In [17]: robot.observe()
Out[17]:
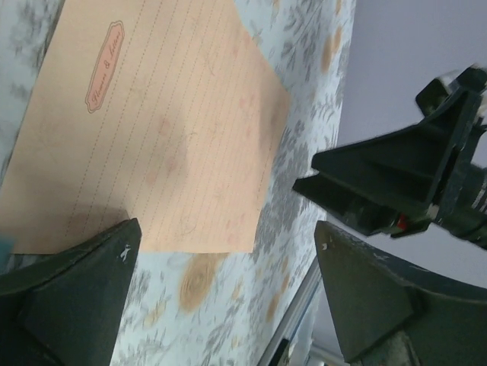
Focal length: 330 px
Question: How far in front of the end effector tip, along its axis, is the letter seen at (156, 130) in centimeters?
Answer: 3.7 cm

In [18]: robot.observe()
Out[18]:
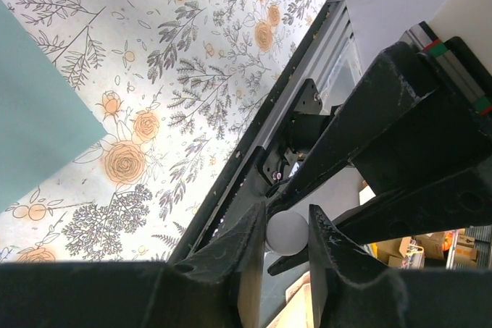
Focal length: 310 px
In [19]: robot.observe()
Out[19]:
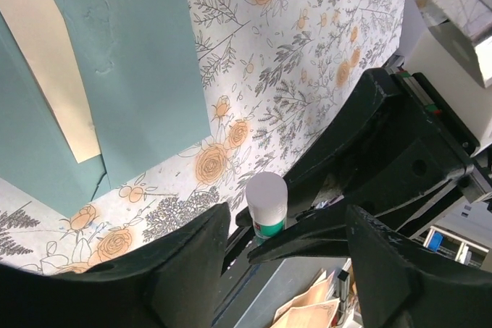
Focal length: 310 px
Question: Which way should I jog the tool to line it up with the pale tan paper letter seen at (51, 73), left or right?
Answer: left

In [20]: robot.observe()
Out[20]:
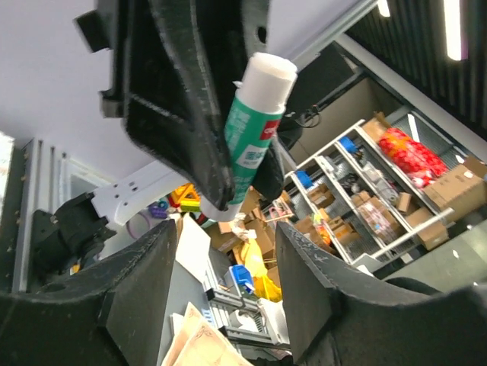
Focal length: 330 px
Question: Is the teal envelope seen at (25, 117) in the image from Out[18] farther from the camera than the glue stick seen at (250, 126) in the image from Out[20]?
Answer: yep

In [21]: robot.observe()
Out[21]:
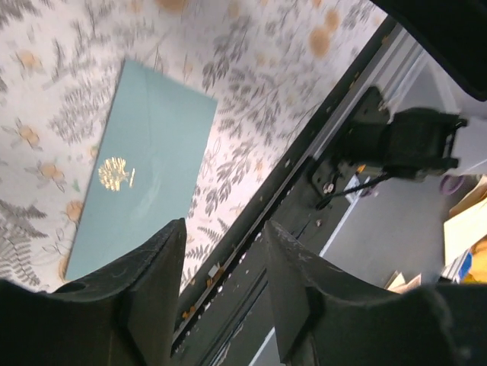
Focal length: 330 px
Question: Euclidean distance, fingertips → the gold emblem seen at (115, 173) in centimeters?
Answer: 20.7 cm

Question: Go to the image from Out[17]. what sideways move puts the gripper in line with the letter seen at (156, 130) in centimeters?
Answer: 3.1 cm left

